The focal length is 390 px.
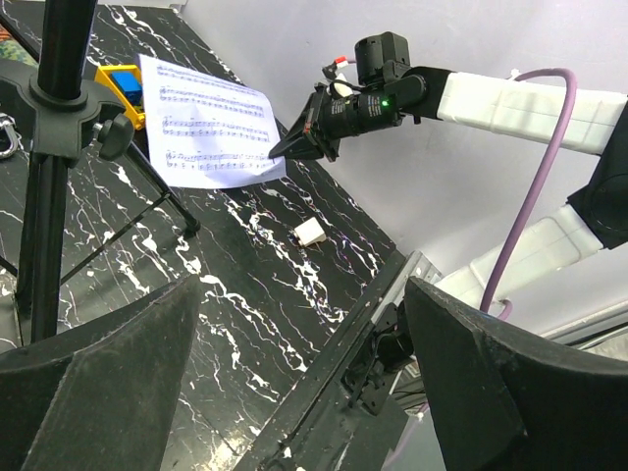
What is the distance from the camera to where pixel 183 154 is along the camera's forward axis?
59.7 centimetres

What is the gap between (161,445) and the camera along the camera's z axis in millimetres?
113

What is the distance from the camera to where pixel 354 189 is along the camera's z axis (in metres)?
0.81

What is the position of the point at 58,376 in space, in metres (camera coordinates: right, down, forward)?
(-0.042, 0.023, 0.065)

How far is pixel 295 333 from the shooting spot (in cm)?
53.0

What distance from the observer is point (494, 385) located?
0.08 meters

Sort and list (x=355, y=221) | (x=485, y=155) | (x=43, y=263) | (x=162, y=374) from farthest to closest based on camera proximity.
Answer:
(x=355, y=221), (x=485, y=155), (x=43, y=263), (x=162, y=374)

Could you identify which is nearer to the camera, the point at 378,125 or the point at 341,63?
the point at 378,125

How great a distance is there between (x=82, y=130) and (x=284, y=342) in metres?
0.38

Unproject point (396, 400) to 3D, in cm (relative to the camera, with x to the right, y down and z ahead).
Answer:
(13.4, 24.1, 56.8)

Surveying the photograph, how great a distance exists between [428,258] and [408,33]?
43.4 centimetres

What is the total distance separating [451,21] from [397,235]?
40.0 centimetres

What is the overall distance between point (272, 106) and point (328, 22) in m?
0.20

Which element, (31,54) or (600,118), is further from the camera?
(31,54)

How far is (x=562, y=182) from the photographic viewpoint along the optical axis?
62.3cm

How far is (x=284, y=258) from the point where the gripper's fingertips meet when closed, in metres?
0.45

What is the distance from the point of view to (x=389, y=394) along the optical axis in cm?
56.0

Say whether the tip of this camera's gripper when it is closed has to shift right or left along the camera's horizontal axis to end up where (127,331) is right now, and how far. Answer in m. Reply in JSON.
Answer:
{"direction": "left", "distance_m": 0.040}

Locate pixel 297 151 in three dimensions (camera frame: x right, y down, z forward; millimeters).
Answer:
(-14, -134, 591)

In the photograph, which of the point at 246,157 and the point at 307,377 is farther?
the point at 246,157

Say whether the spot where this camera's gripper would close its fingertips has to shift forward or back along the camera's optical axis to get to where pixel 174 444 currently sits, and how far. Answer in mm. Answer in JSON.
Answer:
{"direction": "forward", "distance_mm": 225}

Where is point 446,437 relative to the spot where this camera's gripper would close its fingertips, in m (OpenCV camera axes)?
(0.041, 0.037, -0.043)

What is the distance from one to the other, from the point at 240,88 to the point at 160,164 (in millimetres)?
287

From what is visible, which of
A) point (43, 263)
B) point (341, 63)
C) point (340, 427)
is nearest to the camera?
point (43, 263)

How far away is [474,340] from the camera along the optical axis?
8.9 cm

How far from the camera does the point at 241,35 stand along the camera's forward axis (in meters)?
0.80

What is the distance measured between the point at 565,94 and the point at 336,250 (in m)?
0.40
